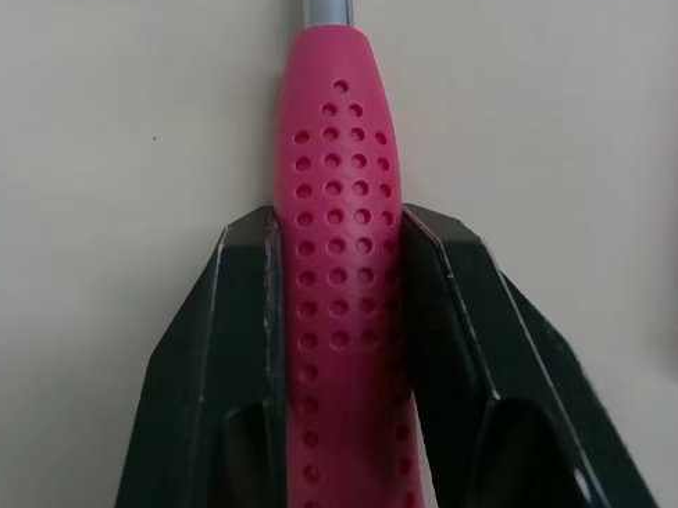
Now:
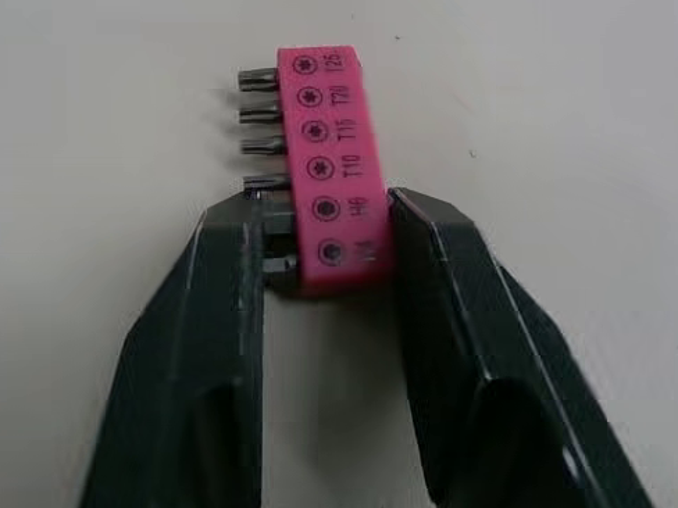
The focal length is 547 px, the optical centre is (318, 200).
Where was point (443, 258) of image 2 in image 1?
on the gripper
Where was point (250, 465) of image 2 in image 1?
on the gripper
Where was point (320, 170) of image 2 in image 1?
moved
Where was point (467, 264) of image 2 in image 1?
on the gripper
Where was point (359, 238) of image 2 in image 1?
moved
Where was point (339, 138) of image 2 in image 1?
moved
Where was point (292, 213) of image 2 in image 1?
moved
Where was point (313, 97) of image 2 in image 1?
moved
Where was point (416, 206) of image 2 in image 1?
on the gripper
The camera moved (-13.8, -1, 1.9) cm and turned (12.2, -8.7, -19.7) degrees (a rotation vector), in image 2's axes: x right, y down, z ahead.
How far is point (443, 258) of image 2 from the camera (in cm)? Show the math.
Match in image 1: it moves with the camera, so can't triangulate
Depth by eye: about 6.9 cm
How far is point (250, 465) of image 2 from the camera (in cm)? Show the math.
Match in image 1: it moves with the camera, so can't triangulate
Depth by eye: about 6.4 cm
